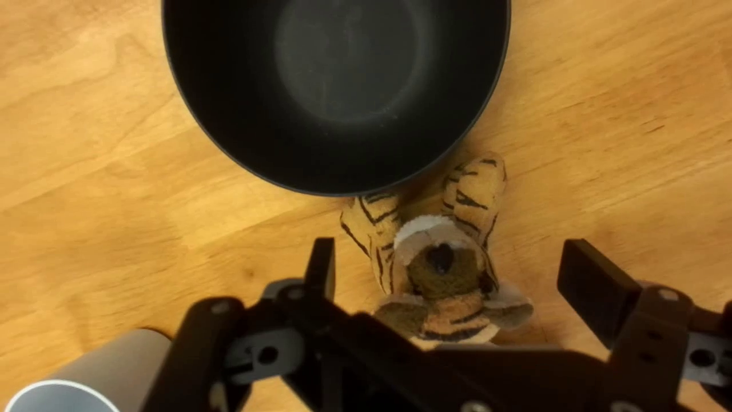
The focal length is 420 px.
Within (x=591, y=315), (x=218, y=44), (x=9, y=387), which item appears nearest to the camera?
(x=591, y=315)

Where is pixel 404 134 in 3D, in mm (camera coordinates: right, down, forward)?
(22, -45, 259)

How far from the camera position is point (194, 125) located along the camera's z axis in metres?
0.284

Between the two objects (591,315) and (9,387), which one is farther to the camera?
(9,387)

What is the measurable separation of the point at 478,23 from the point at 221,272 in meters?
0.235

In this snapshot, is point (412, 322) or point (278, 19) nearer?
point (412, 322)

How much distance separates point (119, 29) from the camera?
0.899 ft

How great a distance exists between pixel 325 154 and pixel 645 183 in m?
0.210

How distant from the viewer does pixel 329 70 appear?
0.269 meters

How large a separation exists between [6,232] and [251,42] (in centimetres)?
23.2

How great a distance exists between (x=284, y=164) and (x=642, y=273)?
25.0 centimetres

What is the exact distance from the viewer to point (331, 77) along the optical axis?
269mm

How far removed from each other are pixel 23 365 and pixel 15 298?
0.186ft

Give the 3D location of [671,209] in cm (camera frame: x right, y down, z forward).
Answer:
(20.0, 0.1, 27.8)

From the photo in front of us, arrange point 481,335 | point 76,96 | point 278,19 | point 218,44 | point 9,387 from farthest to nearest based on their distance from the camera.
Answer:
point 9,387
point 76,96
point 278,19
point 218,44
point 481,335

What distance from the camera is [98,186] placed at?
0.296 m

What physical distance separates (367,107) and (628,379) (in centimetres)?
22.3

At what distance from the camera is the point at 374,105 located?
271 millimetres

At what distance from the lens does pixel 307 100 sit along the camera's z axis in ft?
0.894

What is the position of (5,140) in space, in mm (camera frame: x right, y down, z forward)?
(-253, -47, 293)

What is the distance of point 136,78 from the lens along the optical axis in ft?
0.918

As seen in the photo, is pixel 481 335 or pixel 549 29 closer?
pixel 481 335

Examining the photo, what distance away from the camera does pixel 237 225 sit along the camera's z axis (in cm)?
29.6
